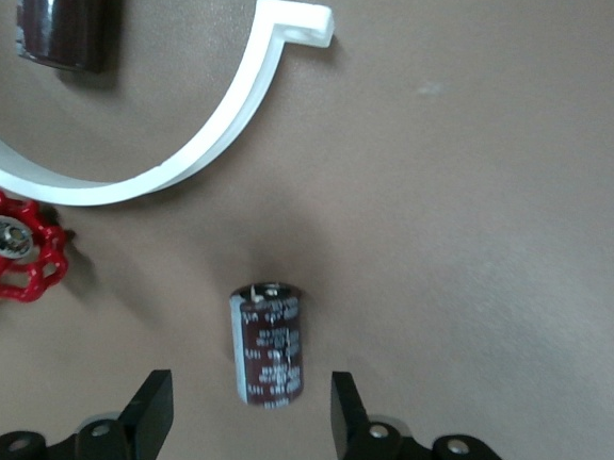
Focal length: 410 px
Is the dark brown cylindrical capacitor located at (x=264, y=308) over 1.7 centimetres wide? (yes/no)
yes
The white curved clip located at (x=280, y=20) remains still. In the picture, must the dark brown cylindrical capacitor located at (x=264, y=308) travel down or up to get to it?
up
